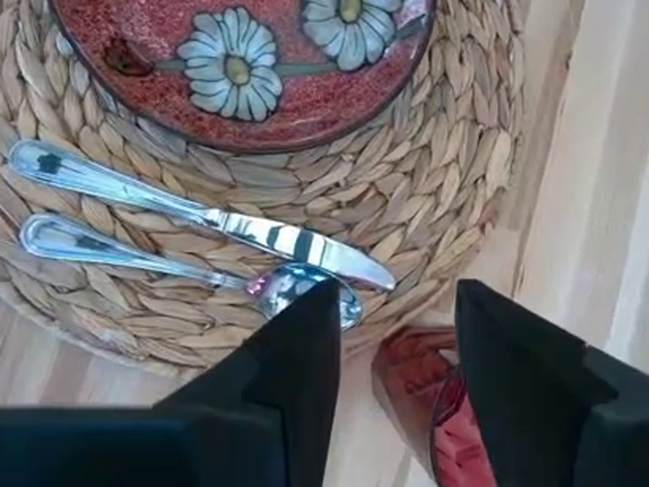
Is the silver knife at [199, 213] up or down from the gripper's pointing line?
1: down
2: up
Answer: 1
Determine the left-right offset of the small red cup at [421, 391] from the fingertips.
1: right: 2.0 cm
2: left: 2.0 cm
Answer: 1
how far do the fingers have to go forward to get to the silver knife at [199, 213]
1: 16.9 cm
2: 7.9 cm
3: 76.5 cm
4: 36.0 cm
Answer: 1
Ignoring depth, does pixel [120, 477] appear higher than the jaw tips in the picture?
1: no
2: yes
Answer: 1
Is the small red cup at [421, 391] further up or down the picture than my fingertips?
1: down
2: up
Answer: 1
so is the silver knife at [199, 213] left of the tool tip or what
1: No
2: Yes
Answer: 2
